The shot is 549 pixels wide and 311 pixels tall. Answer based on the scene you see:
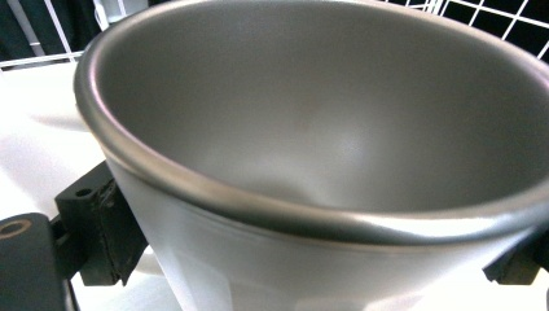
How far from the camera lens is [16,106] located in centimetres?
24.3

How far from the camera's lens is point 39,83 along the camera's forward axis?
0.901 ft

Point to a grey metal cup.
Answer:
(324, 161)

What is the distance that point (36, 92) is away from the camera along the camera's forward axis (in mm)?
263

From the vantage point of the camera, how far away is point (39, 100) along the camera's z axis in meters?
0.254

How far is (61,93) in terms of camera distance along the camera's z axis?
0.265 meters
